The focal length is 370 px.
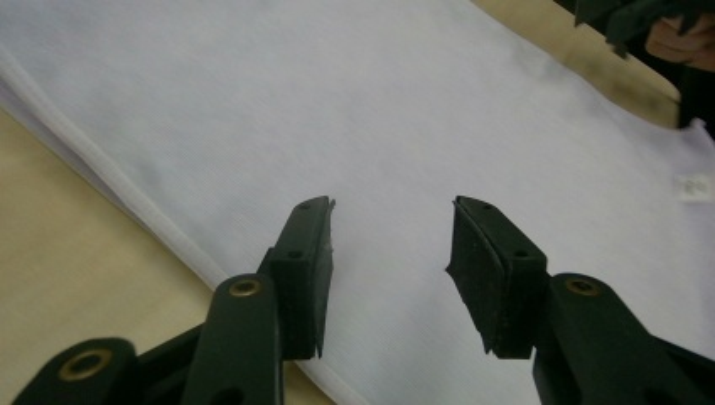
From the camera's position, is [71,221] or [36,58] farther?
[36,58]

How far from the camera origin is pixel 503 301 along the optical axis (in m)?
0.071

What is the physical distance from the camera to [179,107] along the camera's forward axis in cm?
17.7

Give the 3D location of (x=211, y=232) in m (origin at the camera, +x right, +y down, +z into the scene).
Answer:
(-0.059, 0.012, 0.149)

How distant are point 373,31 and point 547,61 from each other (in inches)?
7.86

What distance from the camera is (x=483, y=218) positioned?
0.286 ft

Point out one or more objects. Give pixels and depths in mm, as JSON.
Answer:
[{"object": "small tag", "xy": [695, 186], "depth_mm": 326}, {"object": "fabric", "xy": [405, 127], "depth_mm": 231}]

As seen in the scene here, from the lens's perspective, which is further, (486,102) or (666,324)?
(486,102)

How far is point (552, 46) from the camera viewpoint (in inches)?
15.56

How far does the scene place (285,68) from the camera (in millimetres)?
220

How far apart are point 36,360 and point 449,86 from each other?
271 millimetres

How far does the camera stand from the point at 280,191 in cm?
17.2

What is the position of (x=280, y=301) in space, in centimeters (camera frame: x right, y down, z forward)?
(-1.5, 2.0, 7.3)

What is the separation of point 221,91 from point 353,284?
0.122m

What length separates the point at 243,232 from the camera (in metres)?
0.154

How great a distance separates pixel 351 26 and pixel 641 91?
35.7 cm

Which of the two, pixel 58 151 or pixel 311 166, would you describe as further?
pixel 311 166

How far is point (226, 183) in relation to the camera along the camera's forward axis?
16.4cm
